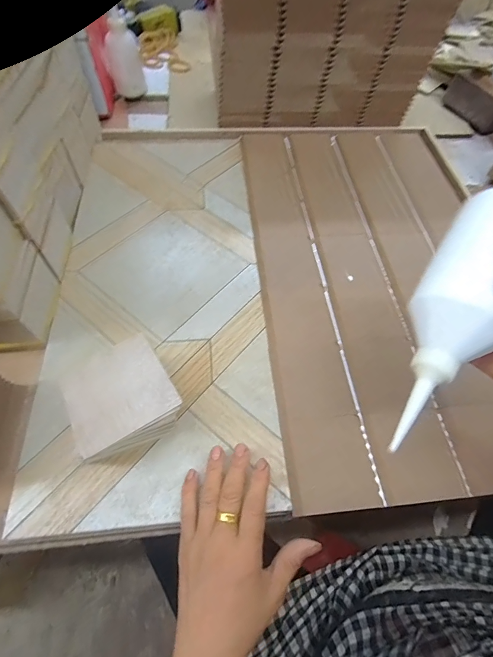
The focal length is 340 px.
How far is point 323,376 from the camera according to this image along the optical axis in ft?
1.226

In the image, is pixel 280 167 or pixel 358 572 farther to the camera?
pixel 280 167

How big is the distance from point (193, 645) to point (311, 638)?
0.537 feet

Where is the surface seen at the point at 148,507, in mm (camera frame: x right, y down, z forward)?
(-90, 164, 307)

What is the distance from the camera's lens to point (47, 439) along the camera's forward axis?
1.089 ft

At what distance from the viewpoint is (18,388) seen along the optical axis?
0.356 metres

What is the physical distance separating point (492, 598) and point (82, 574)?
86.5 centimetres

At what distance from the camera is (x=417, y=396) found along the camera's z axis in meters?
0.243

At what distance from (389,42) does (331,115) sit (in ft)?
0.396

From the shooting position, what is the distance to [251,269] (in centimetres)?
45.6

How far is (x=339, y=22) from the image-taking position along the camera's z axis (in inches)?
19.03

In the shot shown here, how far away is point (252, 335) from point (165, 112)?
0.532 meters

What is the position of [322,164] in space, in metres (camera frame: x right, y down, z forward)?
(0.134, -0.289, 0.589)

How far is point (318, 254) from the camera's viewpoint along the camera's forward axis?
1.543ft

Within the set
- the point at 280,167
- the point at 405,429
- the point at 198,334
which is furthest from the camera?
the point at 280,167

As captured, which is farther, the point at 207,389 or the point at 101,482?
the point at 207,389

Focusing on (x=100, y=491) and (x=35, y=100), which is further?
(x=35, y=100)

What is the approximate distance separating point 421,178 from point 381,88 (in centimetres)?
16.8

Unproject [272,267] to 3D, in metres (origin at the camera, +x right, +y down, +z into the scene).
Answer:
(0.035, -0.082, 0.451)

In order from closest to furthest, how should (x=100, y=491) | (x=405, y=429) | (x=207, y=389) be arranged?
(x=405, y=429) < (x=100, y=491) < (x=207, y=389)

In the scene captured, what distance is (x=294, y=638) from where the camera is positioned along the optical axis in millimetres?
338

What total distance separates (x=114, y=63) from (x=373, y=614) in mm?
895

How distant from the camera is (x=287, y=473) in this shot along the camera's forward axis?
0.327 metres
